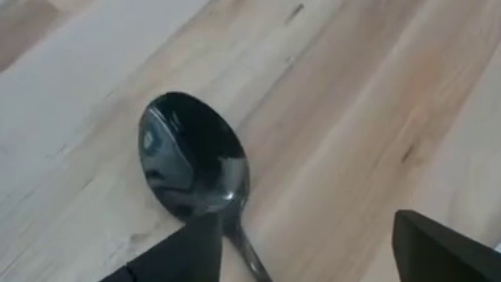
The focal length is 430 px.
- you're the gripper. is the spoon at (194, 160) less than 3cm from your fingertips? Yes or no?
- no
